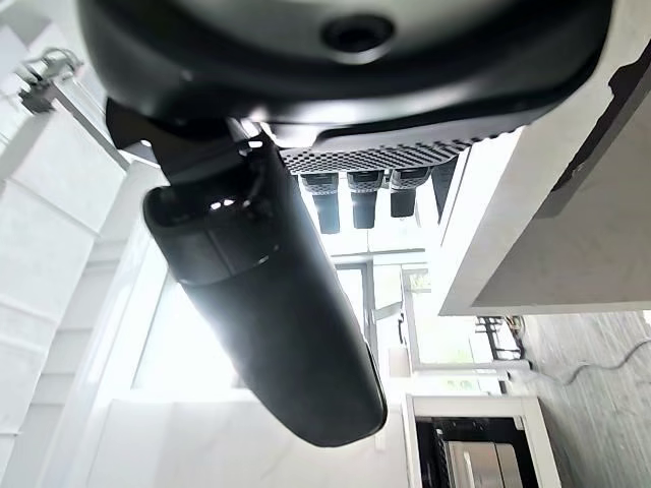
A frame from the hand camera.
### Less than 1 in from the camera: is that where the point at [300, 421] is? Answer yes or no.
No

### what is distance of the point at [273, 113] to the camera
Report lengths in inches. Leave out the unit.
2.1

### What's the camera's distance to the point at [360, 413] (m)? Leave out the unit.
0.082

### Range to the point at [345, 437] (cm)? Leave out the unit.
8.5

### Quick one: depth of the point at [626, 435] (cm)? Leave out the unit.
108.8

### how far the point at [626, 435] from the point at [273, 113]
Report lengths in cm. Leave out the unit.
166.4

